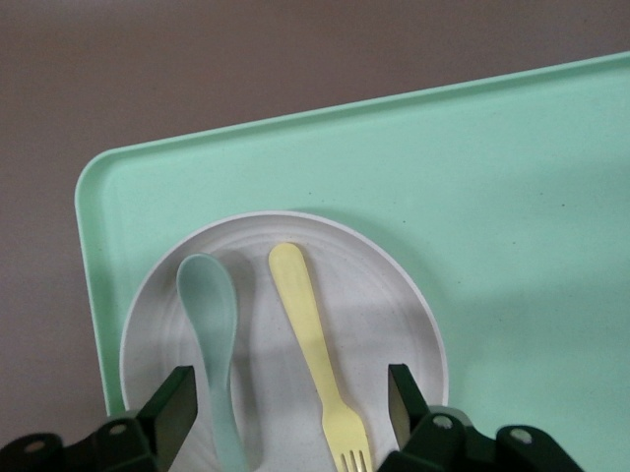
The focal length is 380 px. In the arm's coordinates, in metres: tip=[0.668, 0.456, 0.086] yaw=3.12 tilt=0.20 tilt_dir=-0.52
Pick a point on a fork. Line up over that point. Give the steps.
Fork: at (315, 348)
Where the gripper would land: (318, 332)
Offset right in the image: about -0.003 m
Offset up in the image: about -0.010 m
Image right, in the arm's axes = (cos(yaw), sin(yaw)) = (cos(3.12), sin(3.12)) = (-1.000, 0.022)
Image up, in the arm's axes = (-sin(yaw), cos(yaw)) = (-0.022, -1.000)
Move = offset right * image right + offset up * image up = -0.003 * (-1.000, 0.022) + (-0.010) * (-0.022, -1.000) = (0.003, 0.010) m
New position = tip + move = (0.668, 0.456) + (0.003, 0.010) = (0.671, 0.466) m
Distance to move = sqrt(0.003^2 + 0.010^2) = 0.010 m
Lined up before moving (within 0.02 m)? 0.010 < 0.02, so yes
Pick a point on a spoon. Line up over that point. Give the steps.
Spoon: at (212, 344)
Where the gripper would land: (318, 332)
Offset right in the image: about -0.064 m
Offset up in the image: about -0.005 m
Image right, in the arm's axes = (cos(yaw), sin(yaw)) = (cos(3.12), sin(3.12)) = (-1.000, 0.022)
Image up, in the arm's axes = (-sin(yaw), cos(yaw)) = (-0.022, -1.000)
Move = offset right * image right + offset up * image up = -0.064 * (-1.000, 0.022) + (-0.005) * (-0.022, -1.000) = (0.064, 0.004) m
New position = tip + move = (0.668, 0.456) + (0.064, 0.004) = (0.732, 0.460) m
Distance to move = sqrt(0.064^2 + 0.004^2) = 0.064 m
Lined up before moving (within 0.02 m)? 0.064 >= 0.02, so no
